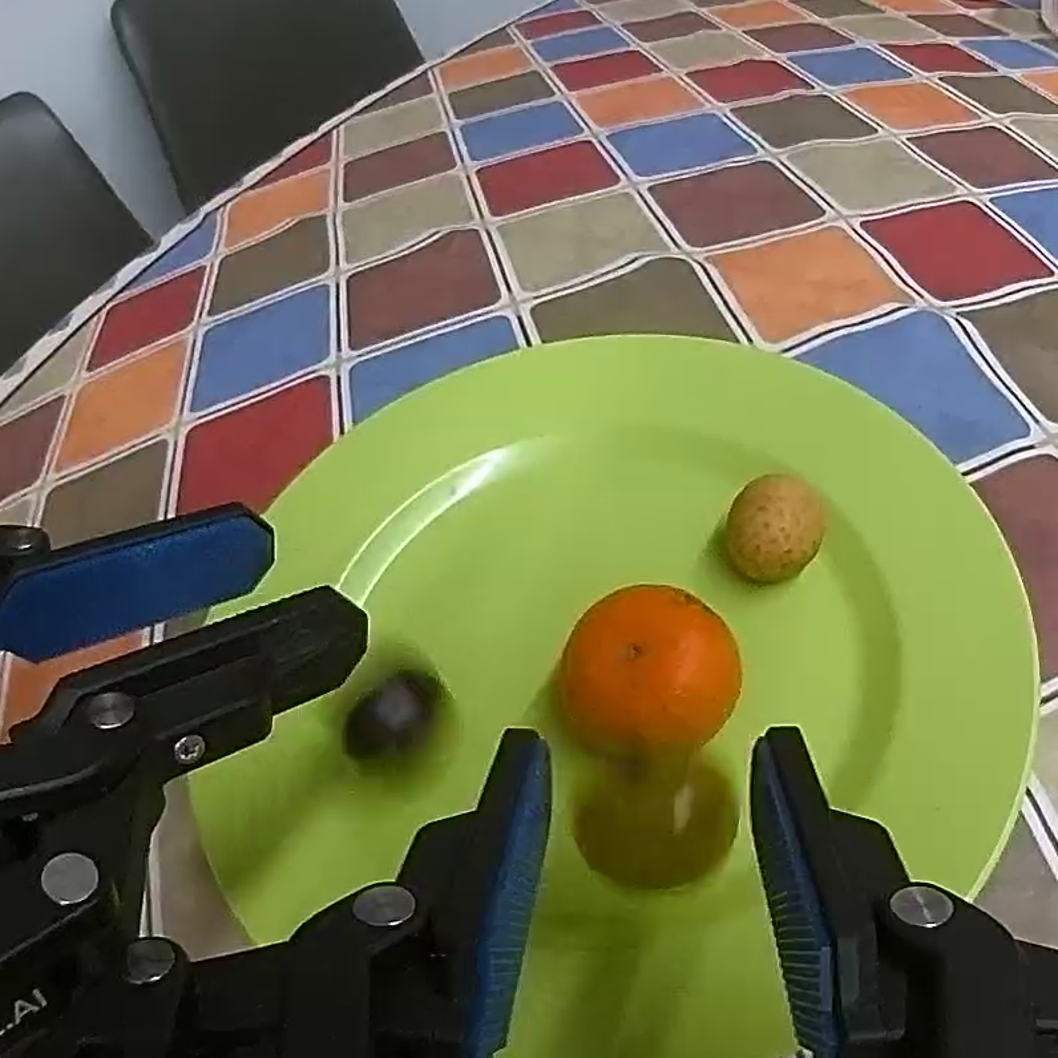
<question>Estimate the width of the small tan fruit at 774,523: is it above 50mm?
[A] Yes
[B] No</question>
<answer>[B] No</answer>
<question>in the image, relative to the green plate at 538,481, is the small tan fruit at 774,523 left or right?
[A] left
[B] right</question>
<answer>[B] right</answer>
